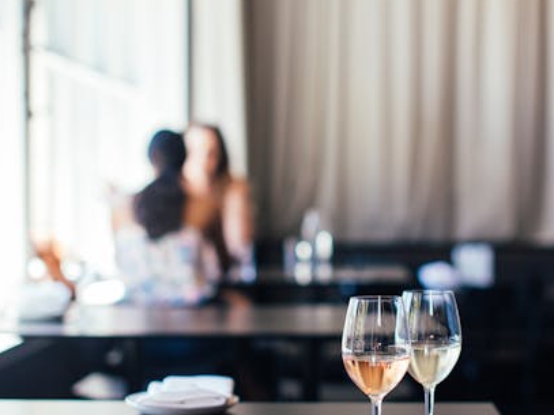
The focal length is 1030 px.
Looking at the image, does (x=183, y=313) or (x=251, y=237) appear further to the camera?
(x=251, y=237)

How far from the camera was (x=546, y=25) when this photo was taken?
6.32m

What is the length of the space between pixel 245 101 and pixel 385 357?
4.92m

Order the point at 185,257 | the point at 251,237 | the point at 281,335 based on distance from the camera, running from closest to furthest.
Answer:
the point at 281,335
the point at 185,257
the point at 251,237

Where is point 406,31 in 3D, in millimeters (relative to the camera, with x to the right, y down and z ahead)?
(798, -1085, 6334)

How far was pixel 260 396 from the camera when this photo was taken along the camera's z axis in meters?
3.64

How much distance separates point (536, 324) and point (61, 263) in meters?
2.54

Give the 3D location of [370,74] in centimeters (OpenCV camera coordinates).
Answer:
(58, -83, 636)

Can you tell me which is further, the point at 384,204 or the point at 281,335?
the point at 384,204

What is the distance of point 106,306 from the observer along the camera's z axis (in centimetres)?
349

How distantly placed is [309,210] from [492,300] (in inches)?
75.7

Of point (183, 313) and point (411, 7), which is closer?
point (183, 313)

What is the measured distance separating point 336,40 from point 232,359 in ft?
10.4

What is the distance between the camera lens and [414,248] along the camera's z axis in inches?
244

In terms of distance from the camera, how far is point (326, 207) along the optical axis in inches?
250

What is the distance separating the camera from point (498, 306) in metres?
4.72

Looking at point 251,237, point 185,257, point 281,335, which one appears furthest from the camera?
point 251,237

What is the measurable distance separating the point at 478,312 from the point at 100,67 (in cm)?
214

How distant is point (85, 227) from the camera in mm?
4726

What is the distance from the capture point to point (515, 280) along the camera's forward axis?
598 centimetres

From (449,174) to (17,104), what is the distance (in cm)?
356

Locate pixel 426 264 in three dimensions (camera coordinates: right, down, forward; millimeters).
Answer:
(889, 340, 6119)

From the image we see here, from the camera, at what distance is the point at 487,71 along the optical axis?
6.30 m
